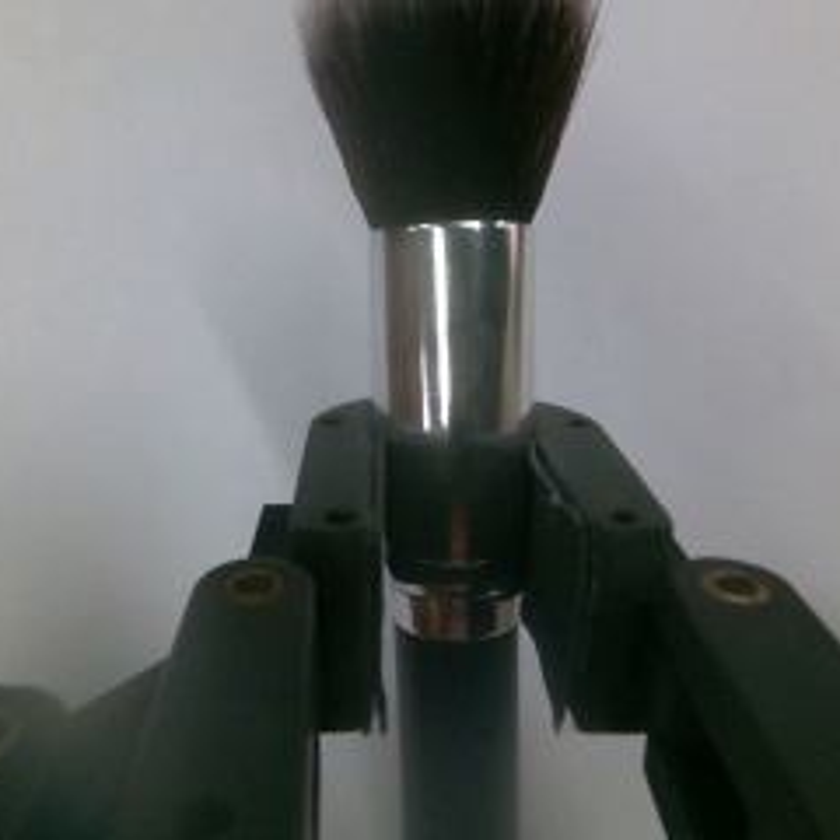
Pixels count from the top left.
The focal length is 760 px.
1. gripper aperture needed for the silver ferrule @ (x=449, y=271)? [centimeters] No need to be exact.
2 cm.
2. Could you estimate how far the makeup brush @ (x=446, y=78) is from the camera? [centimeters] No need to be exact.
8 cm.
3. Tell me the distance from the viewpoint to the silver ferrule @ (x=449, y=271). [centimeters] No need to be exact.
9 cm.
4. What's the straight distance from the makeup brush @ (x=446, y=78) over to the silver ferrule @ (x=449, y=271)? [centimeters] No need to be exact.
2 cm.
